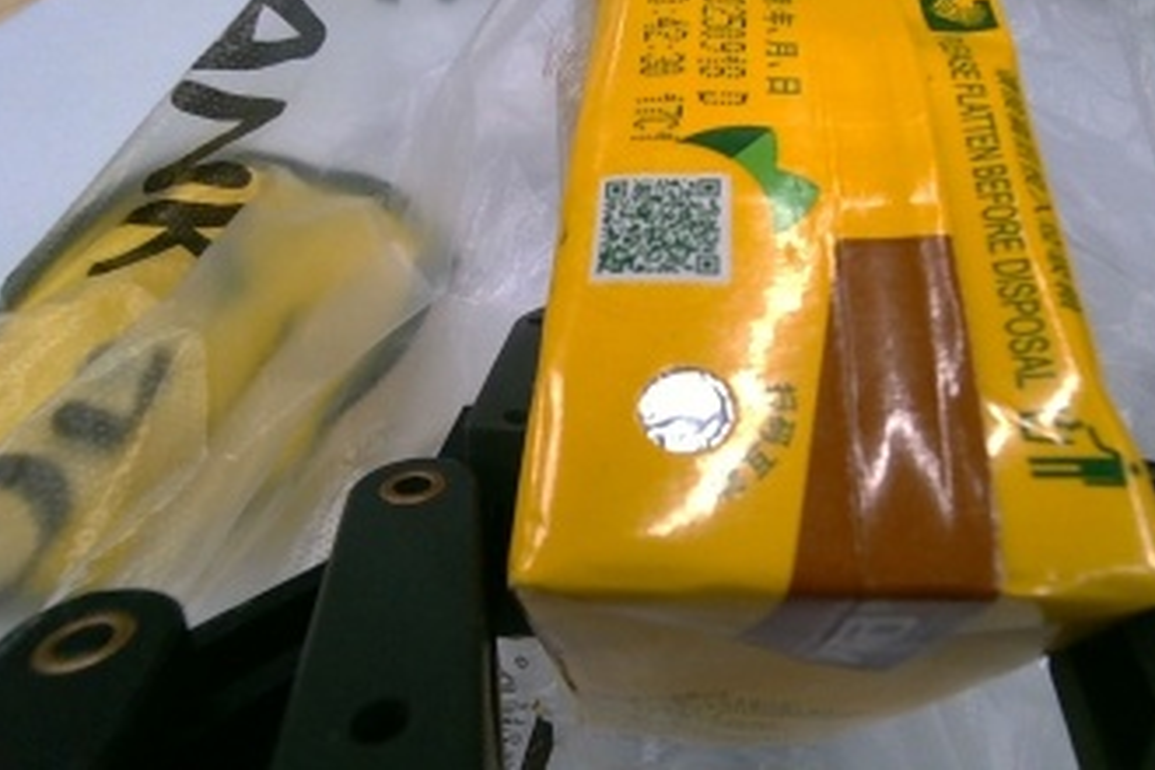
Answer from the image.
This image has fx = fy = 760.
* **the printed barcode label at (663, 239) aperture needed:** 1.2 centimeters
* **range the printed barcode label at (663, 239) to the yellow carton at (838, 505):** 2.9 centimeters
